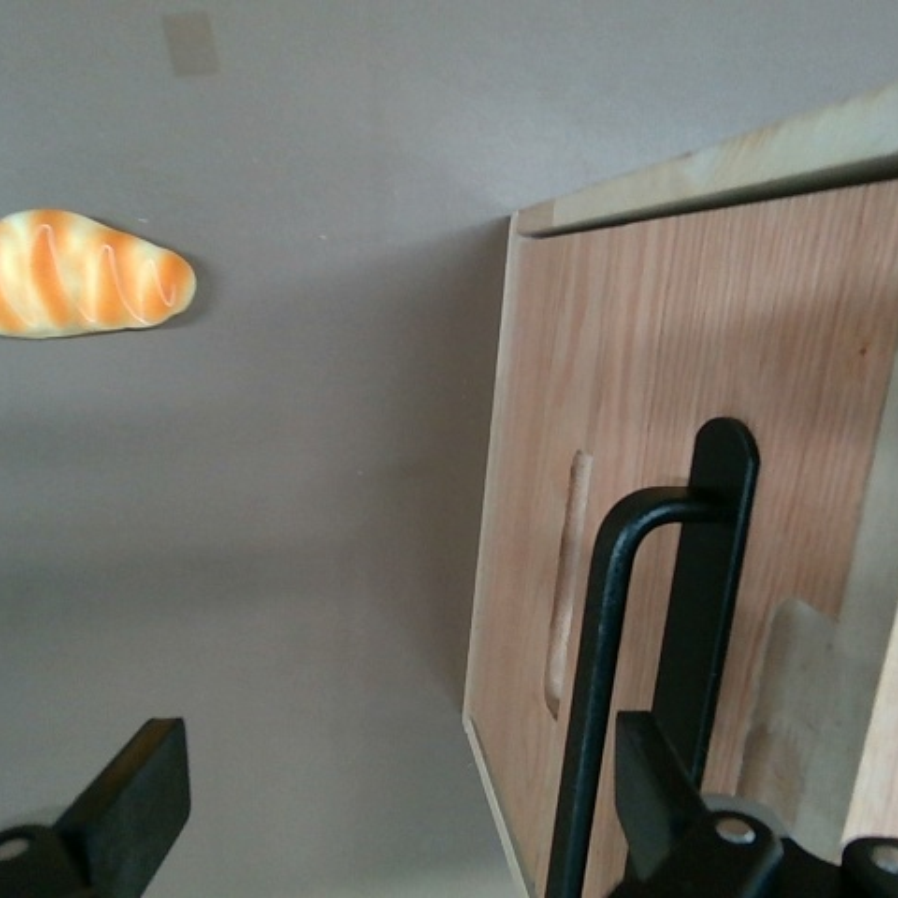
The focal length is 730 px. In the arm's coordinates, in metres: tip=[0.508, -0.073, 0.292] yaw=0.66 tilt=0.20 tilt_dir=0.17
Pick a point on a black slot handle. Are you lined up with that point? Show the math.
Black slot handle: pixel (711, 599)
Where the gripper would land: (343, 427)
Gap right in the picture: about 0.088 m
Gap up in the picture: about 0.005 m (as if seen from straight overhead; perspective puts the point's pixel below the landing spot)
Picture right, in the arm's axes = (cos(yaw), sin(yaw)) = (cos(0.66), sin(0.66)) = (0.790, 0.613)
Picture up, in the arm's axes = (-sin(yaw), cos(yaw)) = (-0.613, 0.790)
Move = gap right * picture right + gap up * picture up = 0.088 * (0.790, 0.613) + 0.005 * (-0.613, 0.790) = (0.066, 0.058) m
Goal = tip + move = (0.508, -0.073) + (0.066, 0.058) = (0.574, -0.015) m
Length of the move = sqrt(0.066^2 + 0.058^2) = 0.088 m
Lined up (within 0.02 m)? 0.088 >= 0.02, so no
